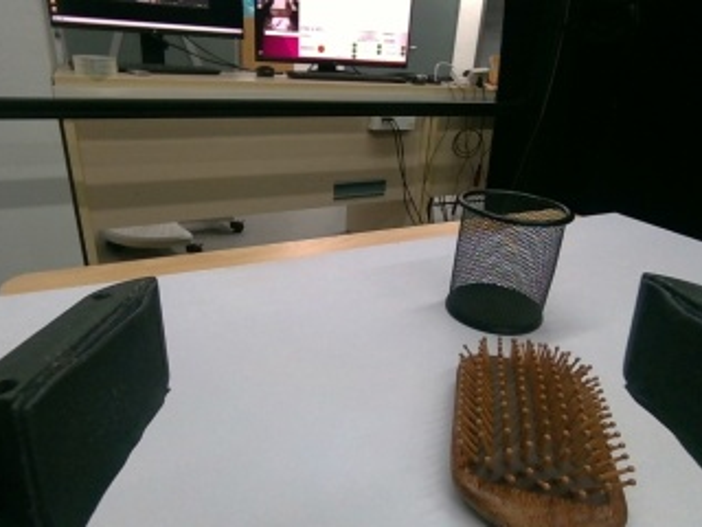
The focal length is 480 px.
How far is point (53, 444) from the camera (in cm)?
5.9
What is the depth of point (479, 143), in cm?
188.2
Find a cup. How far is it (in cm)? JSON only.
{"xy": [514, 222], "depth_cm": 34.8}
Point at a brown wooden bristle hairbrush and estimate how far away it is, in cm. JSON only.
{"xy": [536, 451], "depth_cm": 23.5}
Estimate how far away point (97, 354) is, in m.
0.07
